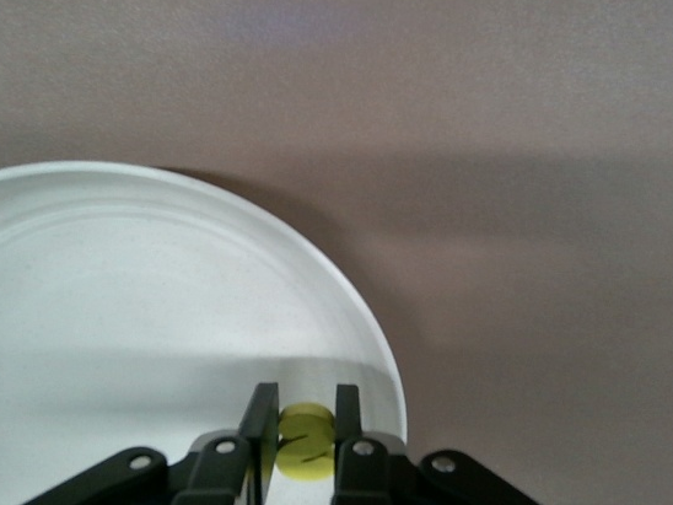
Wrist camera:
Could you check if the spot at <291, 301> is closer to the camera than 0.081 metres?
nope
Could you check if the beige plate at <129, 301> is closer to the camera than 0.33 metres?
yep
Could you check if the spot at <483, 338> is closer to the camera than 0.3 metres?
yep
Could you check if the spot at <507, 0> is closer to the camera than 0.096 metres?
nope
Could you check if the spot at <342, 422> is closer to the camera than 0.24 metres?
yep
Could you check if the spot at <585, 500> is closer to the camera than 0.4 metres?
yep
